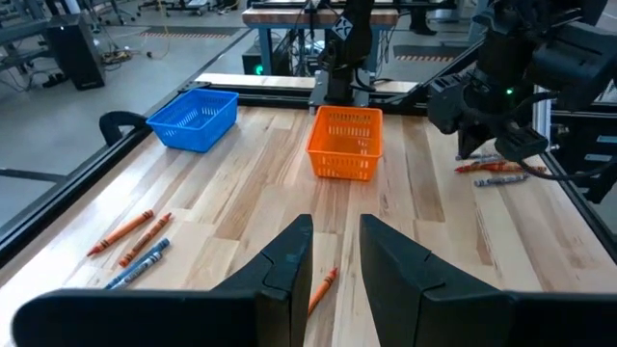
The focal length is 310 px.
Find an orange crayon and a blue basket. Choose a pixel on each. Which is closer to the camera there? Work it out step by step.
Orange crayon: at (125, 229), depth ≈ 41.6 cm
Blue basket: at (208, 104), depth ≈ 66.0 cm
Comparison: 41.6 < 66.0
Answer: orange crayon
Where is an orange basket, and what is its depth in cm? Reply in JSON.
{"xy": [341, 155], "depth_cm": 45.5}
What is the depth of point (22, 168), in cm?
201.5
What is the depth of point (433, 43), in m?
3.689
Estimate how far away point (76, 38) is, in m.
2.810
